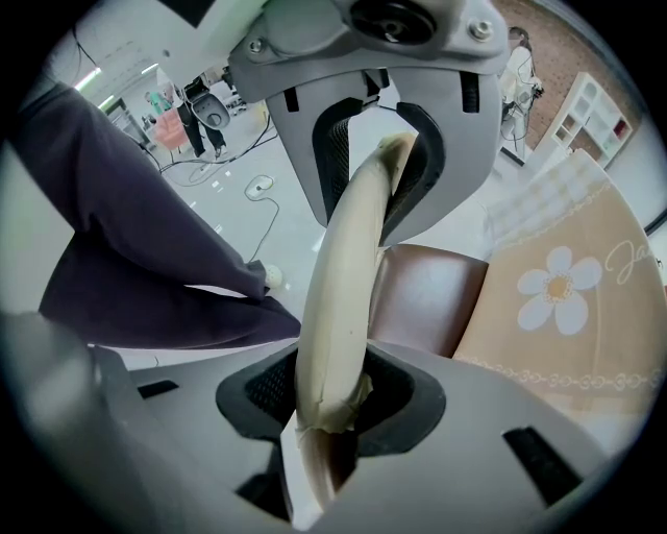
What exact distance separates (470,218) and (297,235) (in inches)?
43.50

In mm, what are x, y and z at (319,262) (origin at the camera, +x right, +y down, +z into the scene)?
(-8, -1, 85)

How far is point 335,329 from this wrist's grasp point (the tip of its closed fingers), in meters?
0.042

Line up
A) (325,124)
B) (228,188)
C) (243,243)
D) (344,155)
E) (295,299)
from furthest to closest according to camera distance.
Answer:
1. (228,188)
2. (243,243)
3. (295,299)
4. (344,155)
5. (325,124)

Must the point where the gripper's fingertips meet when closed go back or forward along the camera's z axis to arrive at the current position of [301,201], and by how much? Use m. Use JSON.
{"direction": "forward", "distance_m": 0.847}

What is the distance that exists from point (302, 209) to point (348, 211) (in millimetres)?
922

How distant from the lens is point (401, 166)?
0.105 m

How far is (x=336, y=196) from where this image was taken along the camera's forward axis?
102 millimetres

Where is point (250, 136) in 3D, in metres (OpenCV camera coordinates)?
(-0.948, -1.450, 1.374)

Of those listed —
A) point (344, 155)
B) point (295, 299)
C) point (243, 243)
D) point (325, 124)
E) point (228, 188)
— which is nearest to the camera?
point (325, 124)

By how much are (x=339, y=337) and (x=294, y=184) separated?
114.4cm

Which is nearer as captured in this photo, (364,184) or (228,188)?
(364,184)

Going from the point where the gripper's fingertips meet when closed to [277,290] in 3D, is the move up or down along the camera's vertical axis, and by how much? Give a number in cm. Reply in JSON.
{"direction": "down", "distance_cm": 9.1}

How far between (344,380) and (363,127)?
163.1 cm

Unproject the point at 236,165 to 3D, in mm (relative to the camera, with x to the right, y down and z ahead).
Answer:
(-925, -927, 1203)

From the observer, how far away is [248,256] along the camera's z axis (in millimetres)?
889

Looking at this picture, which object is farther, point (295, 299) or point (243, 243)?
point (243, 243)

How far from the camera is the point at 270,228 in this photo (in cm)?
92.4

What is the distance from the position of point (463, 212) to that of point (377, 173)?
1125 millimetres

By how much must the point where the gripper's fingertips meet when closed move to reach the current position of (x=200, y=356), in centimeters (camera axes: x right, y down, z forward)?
(-71.6, 45.1, 51.9)

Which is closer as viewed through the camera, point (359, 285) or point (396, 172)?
point (359, 285)

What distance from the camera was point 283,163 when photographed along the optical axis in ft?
3.626

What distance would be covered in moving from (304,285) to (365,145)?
1.119m

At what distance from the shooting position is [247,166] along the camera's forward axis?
3.824ft

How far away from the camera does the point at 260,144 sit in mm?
1268

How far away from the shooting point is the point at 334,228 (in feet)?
0.286

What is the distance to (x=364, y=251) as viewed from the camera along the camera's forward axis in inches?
3.48
